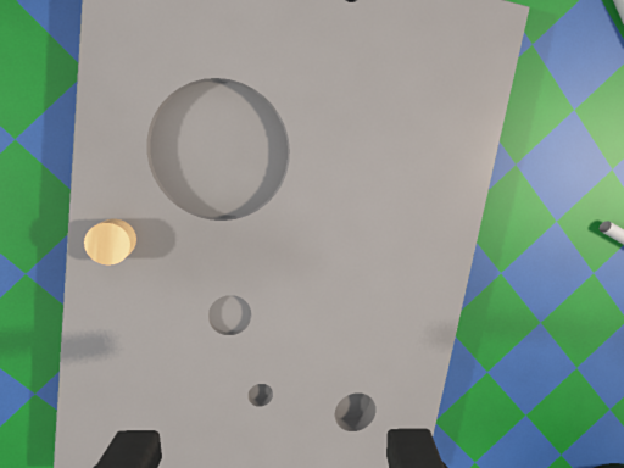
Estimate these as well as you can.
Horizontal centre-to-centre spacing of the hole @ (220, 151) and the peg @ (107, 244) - 2.0 inches
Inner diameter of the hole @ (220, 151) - 2.0 inches
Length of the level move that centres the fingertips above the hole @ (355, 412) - 2.3 inches
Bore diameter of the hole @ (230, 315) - 0.7 inches
